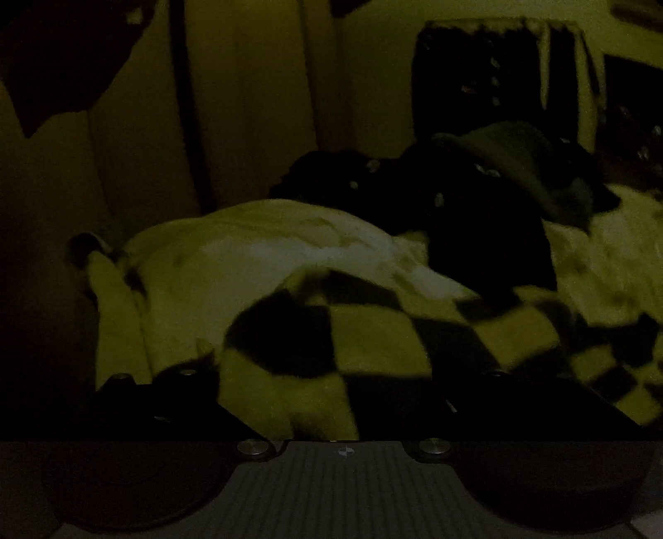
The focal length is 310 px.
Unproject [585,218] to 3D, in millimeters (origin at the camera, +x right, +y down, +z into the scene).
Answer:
(598, -160, 585)

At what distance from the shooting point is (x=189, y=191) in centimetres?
115.7

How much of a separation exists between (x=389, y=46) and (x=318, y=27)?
3.106ft

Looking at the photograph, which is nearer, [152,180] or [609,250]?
[609,250]

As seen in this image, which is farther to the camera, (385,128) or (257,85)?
(385,128)

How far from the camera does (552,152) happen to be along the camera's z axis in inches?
26.25

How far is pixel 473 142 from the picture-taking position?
578 mm

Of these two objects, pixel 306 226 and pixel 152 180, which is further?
pixel 152 180

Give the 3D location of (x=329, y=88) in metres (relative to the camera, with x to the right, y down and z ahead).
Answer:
(-0.085, -1.163, 1.601)

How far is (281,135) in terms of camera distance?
1.440 m

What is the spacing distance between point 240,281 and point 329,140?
1.739m

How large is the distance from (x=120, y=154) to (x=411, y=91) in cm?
206.9

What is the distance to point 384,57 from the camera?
6.906 feet

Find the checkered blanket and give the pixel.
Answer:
(373, 344)

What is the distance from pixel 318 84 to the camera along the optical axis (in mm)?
1529

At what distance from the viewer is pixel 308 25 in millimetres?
1324

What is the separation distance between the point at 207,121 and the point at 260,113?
0.300 metres

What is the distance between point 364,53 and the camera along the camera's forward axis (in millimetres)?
2206
